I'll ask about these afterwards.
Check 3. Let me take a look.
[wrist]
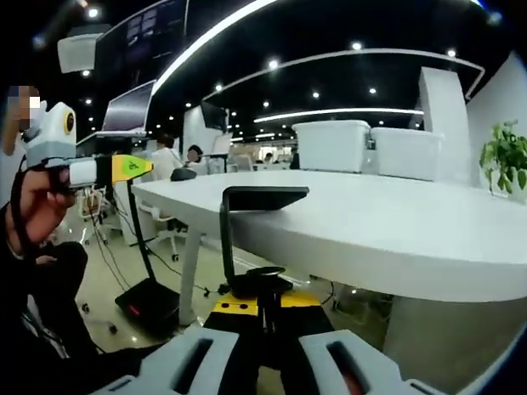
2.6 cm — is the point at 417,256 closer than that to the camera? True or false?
false
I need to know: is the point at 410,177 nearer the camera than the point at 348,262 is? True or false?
false
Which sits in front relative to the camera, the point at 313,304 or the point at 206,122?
point at 313,304
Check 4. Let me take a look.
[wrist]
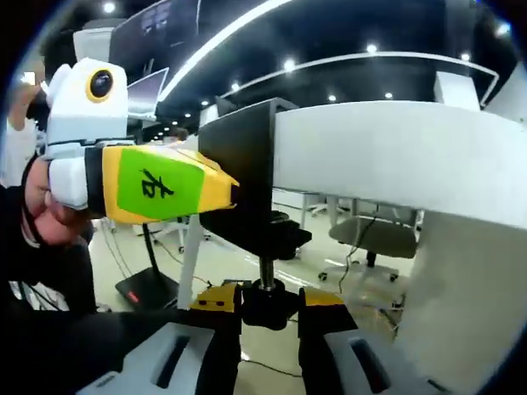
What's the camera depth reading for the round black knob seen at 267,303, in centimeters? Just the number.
9.2
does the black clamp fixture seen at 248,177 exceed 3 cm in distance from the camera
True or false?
true
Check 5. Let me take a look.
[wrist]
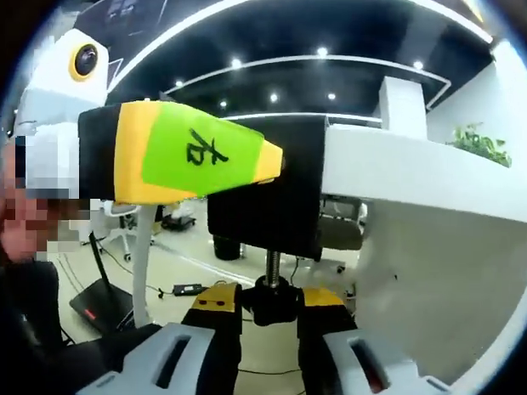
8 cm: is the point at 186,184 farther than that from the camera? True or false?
false
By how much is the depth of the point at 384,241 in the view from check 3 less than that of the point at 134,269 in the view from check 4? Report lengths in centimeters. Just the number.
96.3
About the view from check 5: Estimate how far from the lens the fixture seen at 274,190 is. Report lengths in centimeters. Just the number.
6.3
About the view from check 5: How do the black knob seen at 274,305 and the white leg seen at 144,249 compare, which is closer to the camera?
black knob
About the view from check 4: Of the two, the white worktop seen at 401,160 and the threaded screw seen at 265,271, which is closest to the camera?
white worktop
